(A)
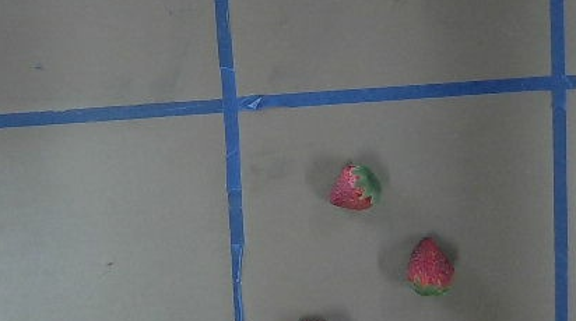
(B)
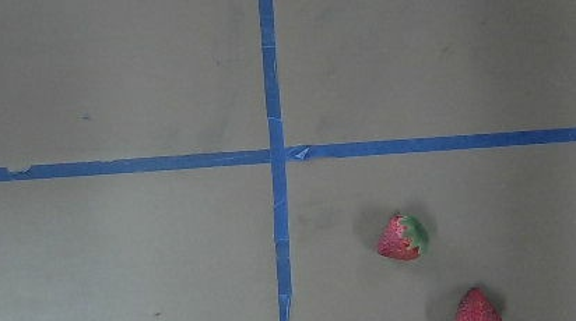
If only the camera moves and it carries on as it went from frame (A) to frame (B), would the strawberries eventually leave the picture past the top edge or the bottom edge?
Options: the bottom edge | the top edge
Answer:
the bottom edge
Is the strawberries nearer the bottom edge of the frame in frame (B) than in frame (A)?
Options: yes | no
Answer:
yes
